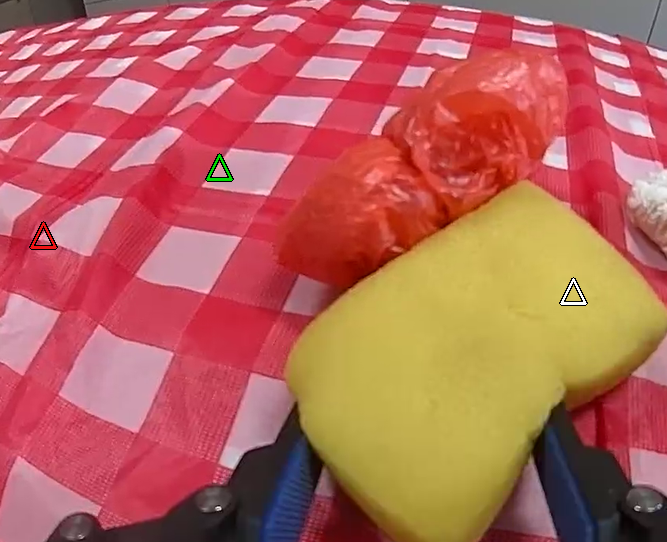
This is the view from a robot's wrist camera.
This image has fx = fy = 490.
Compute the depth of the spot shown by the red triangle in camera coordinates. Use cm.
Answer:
about 19.3 cm
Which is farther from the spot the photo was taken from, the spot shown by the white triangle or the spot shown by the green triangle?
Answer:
the spot shown by the green triangle
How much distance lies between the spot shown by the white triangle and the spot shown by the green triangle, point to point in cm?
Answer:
about 16.3 cm
